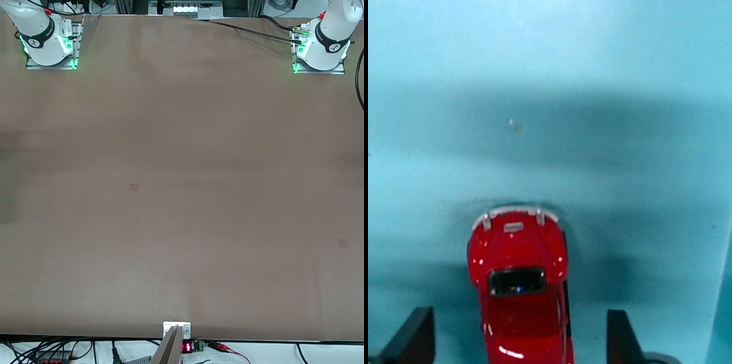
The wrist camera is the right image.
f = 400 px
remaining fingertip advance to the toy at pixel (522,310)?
0.5 inches.

